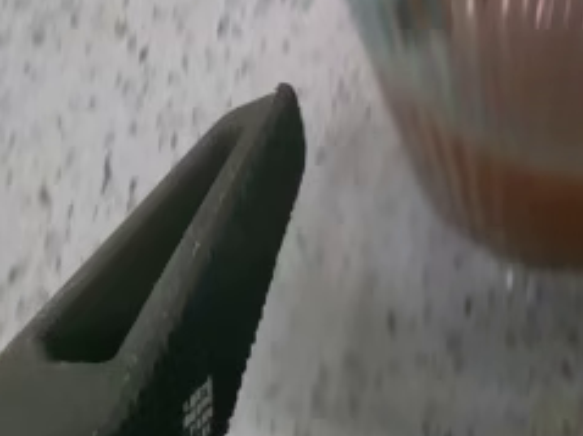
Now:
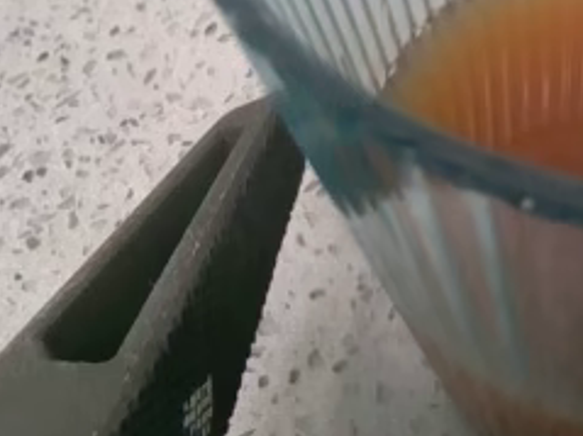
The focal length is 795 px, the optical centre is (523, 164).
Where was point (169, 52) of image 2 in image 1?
out of view
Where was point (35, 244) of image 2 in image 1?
[40, 40]
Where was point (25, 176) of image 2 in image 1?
out of view
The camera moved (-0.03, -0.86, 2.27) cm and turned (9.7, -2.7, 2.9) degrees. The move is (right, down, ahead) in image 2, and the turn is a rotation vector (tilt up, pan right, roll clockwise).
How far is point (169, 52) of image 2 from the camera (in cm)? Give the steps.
Same point in image 1: out of view, so can't triangulate
Depth by eye ≈ 19.5 cm
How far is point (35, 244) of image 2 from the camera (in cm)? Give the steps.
Same point in image 1: (40, 40)
Lens distortion: too large to triangulate
Depth by eye ≈ 16.5 cm
